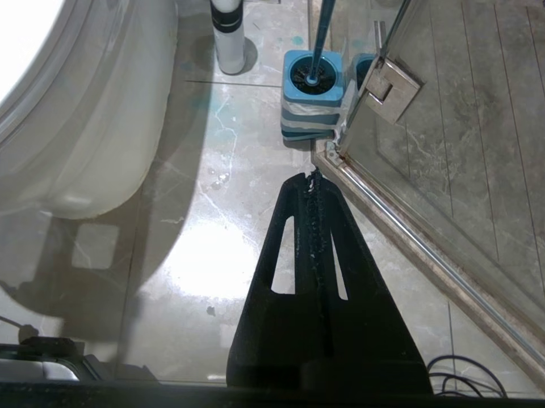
For this image, determine the depth of point (334, 131). Use cm. Format: JSON
=> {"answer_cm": 60.5}
From where the camera stands, is point (419, 227) or point (207, 52) closer? Format: JSON
=> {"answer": "point (419, 227)"}
Point (206, 195) closer than point (66, 345)? Format: JSON
=> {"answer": false}
Would point (75, 207) be more than 150 centimeters from the camera in this shot? Format: JSON
=> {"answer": false}
How much distance separates the camera from point (204, 355) in cm? Format: JSON
=> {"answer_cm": 60.4}
Determine the distance from point (66, 345) to point (419, 227). Use cm. Format: JSON
=> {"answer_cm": 60.0}
